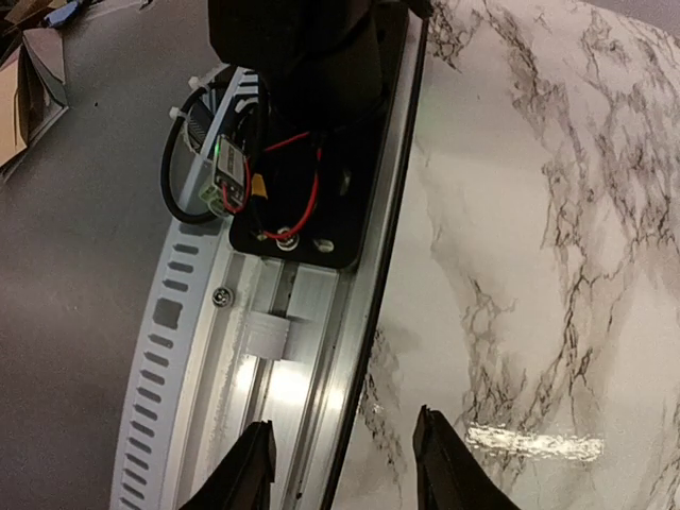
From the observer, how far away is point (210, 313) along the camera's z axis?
7.37 inches

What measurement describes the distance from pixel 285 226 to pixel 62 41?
45.4cm

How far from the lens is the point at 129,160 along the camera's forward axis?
233 mm

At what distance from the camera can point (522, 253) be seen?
16.3cm

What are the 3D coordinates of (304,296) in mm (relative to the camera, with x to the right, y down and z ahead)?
(-13, 22, 180)

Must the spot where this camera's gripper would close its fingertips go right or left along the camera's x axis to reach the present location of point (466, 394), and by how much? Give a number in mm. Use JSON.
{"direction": "right", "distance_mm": 60}

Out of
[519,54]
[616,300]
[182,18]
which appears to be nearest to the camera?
[616,300]

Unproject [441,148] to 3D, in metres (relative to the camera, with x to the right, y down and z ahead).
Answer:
(0.059, -0.057, 0.187)

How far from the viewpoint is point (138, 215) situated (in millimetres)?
216

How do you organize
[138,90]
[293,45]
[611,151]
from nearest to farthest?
[293,45]
[611,151]
[138,90]

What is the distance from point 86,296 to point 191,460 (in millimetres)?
129

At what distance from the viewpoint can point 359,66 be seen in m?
0.145

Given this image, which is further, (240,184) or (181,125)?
(181,125)

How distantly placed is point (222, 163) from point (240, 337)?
8.7 centimetres

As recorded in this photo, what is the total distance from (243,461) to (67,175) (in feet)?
0.946

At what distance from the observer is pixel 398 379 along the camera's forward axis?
15.9 cm

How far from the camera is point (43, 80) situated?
0.828 ft

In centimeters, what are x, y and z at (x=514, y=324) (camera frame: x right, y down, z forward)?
(8.6, 3.4, 15.5)

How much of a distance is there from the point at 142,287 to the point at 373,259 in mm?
137

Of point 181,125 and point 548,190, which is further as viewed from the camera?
point 181,125

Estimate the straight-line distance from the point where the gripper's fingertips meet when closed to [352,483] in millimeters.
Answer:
79

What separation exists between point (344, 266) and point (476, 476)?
0.391 ft

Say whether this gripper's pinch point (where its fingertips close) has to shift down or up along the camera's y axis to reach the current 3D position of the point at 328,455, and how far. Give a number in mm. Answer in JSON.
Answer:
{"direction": "down", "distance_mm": 44}

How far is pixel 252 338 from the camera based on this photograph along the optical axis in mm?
162

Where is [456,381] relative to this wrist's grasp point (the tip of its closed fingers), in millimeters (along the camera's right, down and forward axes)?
(56, 7, 60)

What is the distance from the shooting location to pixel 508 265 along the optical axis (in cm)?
16.3

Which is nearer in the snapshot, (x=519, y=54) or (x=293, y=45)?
(x=293, y=45)
